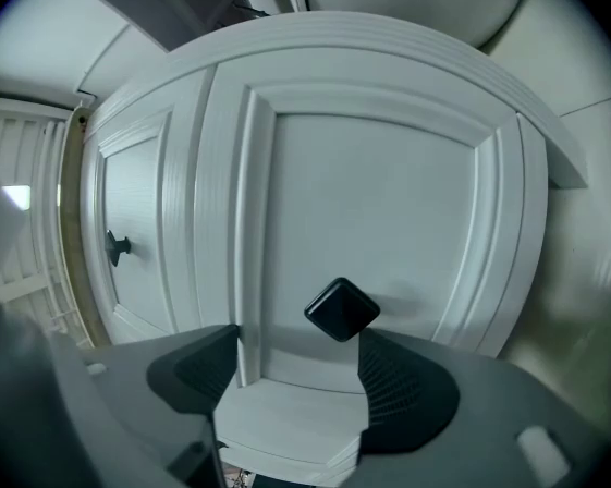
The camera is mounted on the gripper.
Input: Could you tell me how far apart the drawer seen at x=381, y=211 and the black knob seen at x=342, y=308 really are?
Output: 0.051 metres.
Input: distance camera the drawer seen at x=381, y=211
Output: 0.075 metres.
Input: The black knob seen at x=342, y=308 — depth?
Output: 0.079 metres.
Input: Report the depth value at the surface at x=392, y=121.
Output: 0.066 metres.
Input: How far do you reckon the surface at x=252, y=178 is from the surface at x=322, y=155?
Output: 0.037 metres.
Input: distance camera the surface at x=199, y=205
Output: 0.084 metres.
